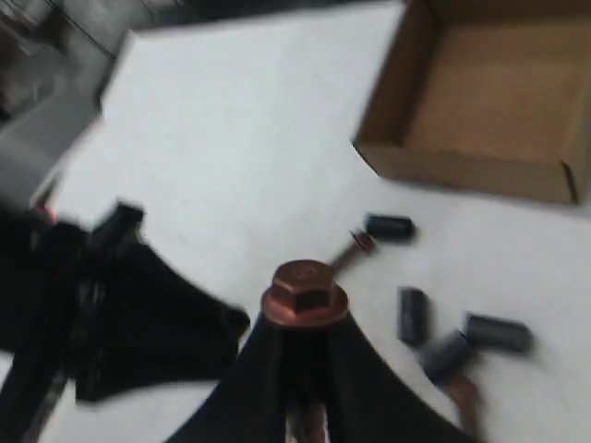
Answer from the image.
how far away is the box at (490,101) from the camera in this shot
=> roughly 0.317 metres
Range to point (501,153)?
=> roughly 0.298 metres
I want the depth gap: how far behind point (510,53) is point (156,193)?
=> roughly 0.128 metres
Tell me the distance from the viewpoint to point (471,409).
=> roughly 0.254 metres
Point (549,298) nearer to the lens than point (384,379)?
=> no
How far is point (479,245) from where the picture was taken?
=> roughly 0.284 metres
